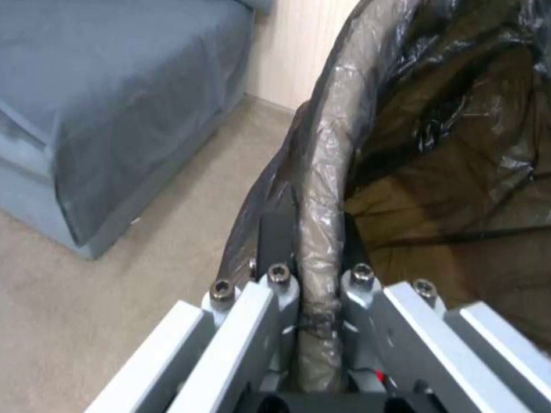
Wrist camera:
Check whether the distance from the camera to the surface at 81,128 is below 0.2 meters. nope
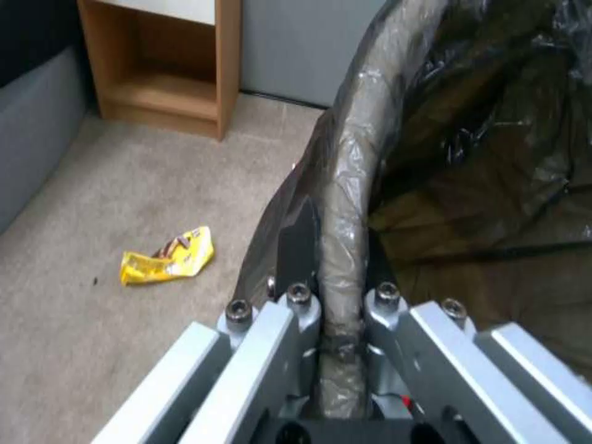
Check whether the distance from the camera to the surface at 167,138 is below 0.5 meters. nope
